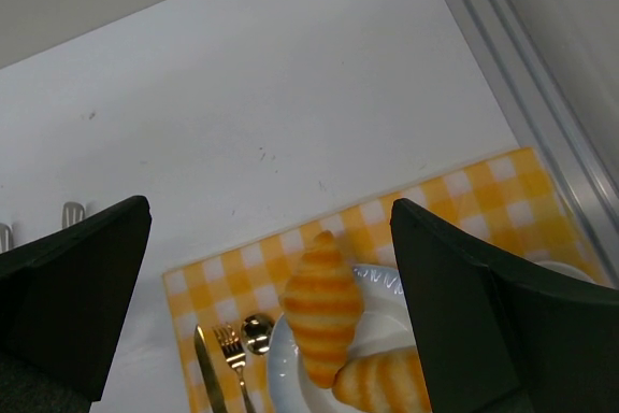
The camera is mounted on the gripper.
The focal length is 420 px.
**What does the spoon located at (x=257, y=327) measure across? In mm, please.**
34 millimeters.

